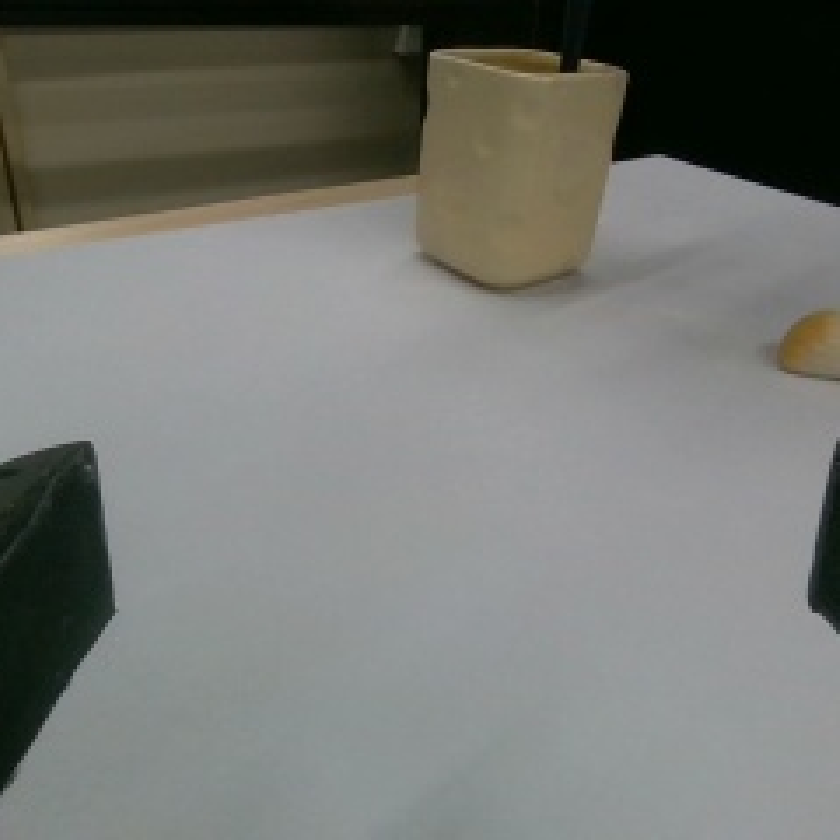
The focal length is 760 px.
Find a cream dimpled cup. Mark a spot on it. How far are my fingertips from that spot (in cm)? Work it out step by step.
Where the fingertips would meet: pixel (450, 471), depth ≈ 11.4 cm
Cream dimpled cup: pixel (519, 162), depth ≈ 36.5 cm
Ahead = object depth - fingertip depth = 36.5 - 11.4 = 25.1 cm
Right of the fingertips ≈ 5.4 cm
Down from the fingertips ≈ -13.2 cm
Distance = √(ahead² + right² + down²) = √(25.1² + 5.4² + (-13.2)²) = 28.9 cm
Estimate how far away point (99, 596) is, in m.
0.090
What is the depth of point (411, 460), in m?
0.274
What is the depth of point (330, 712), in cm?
18.4
